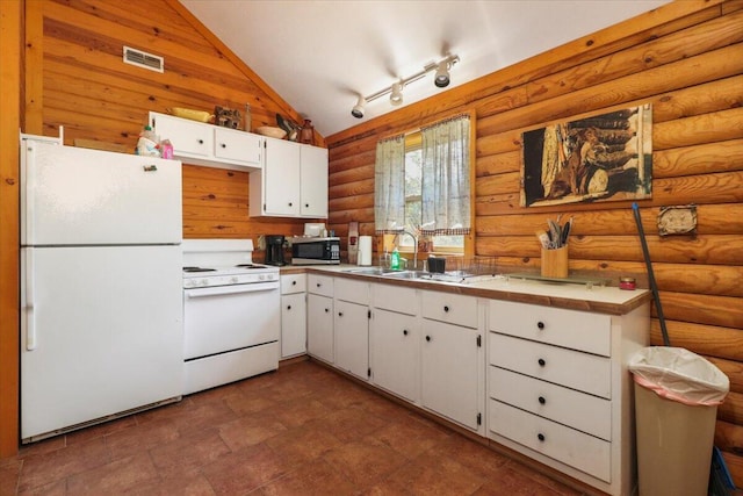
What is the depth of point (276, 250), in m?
3.52
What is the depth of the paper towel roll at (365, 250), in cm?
335.0
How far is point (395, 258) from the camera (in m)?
3.08
